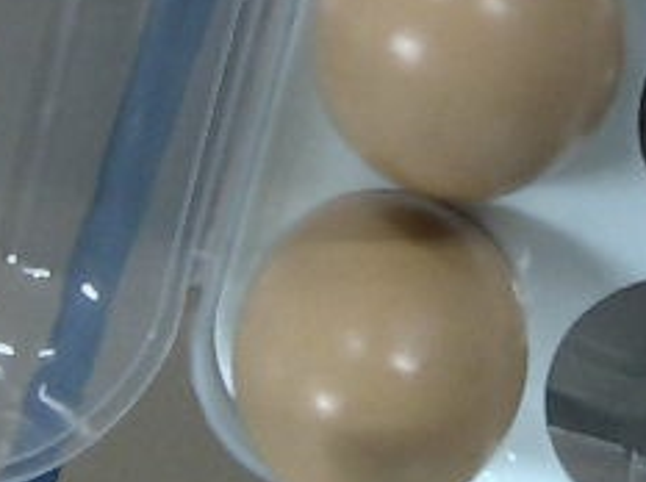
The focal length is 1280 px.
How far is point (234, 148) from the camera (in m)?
0.188
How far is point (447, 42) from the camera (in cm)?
15.5
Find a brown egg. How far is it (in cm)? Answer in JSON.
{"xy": [378, 336], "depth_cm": 16.4}
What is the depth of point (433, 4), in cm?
15.6
